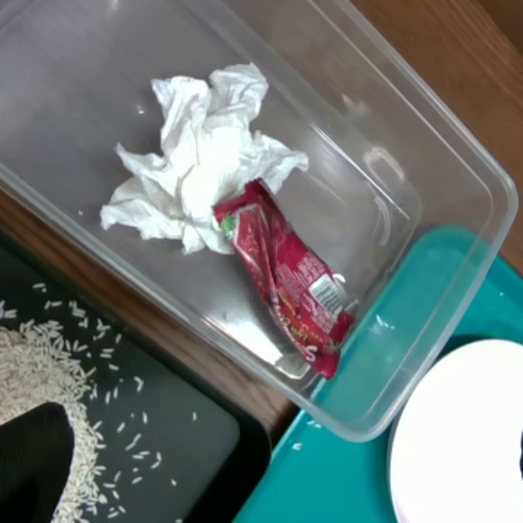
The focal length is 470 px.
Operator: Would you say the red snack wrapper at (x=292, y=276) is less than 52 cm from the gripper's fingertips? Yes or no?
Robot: Yes
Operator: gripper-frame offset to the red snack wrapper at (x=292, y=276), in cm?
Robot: Shift 0.4 cm to the left, 7.3 cm down and 20.5 cm forward.
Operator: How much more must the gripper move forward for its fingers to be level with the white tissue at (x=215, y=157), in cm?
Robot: 20.3 cm more.
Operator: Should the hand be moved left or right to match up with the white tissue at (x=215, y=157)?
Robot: Left, judging by the image.
